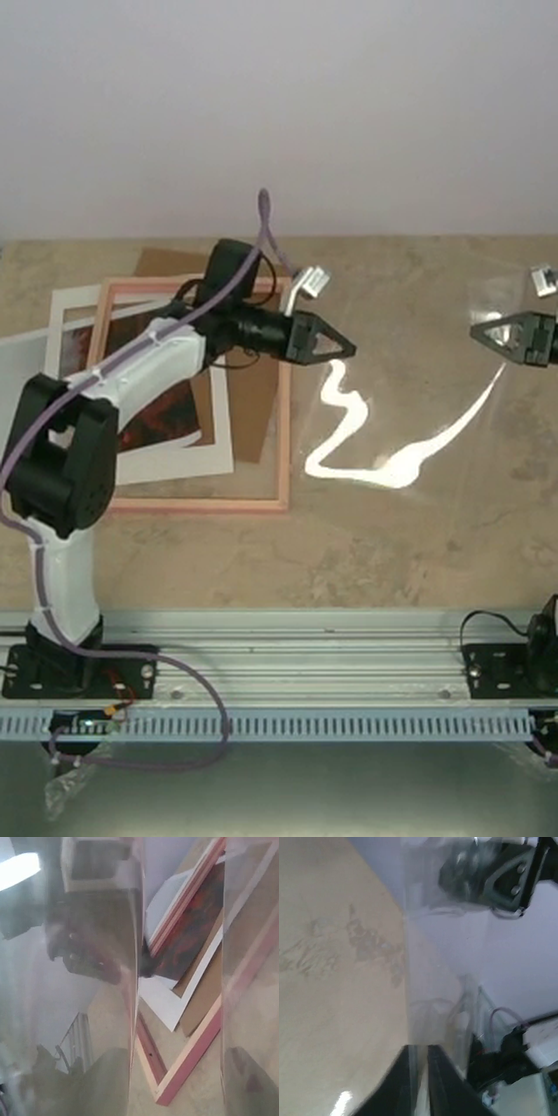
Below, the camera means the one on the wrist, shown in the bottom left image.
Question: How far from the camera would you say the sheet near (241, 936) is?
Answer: 45.5 cm

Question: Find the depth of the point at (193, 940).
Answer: 57.3 cm

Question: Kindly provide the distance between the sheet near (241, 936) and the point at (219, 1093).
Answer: 22.4 cm

